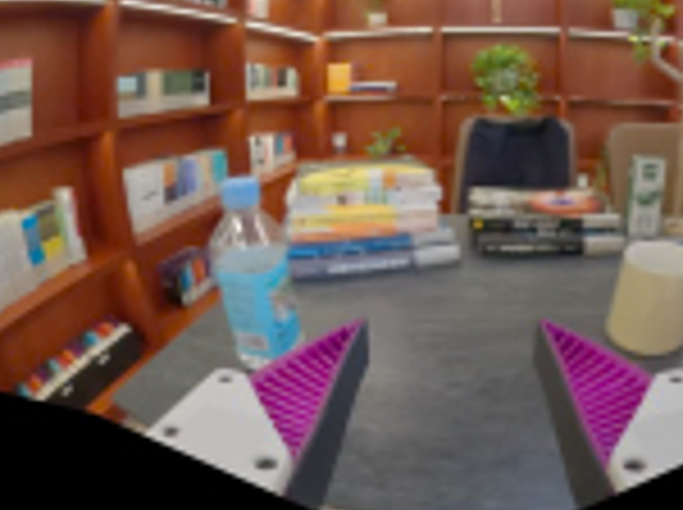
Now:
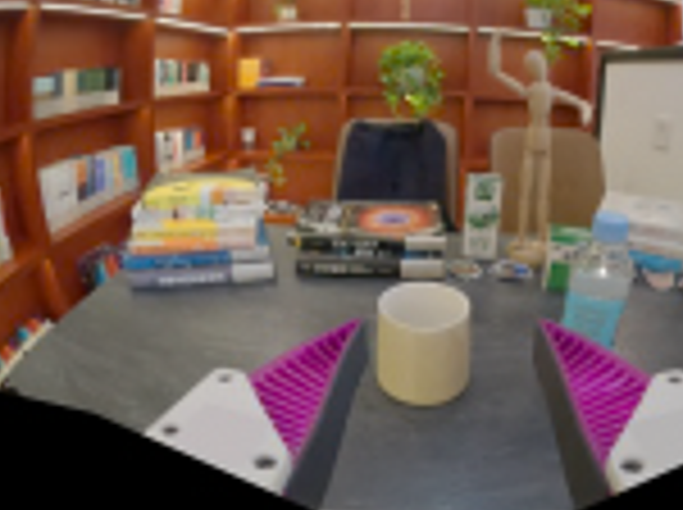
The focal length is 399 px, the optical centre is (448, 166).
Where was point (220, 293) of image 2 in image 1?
[405, 278]
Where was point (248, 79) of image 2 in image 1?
[338, 84]
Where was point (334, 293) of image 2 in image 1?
[527, 271]
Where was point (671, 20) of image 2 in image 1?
out of view
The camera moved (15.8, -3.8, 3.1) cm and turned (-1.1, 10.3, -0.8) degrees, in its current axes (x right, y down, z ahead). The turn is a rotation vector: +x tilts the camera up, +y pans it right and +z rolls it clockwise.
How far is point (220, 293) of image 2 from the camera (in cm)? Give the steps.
Match in image 1: (405, 278)
Lens distortion: too large to triangulate
Depth ≈ 44.3 cm
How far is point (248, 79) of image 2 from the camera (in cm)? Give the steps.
Match in image 1: (338, 84)
Lens distortion: too large to triangulate
Depth ≈ 244.9 cm
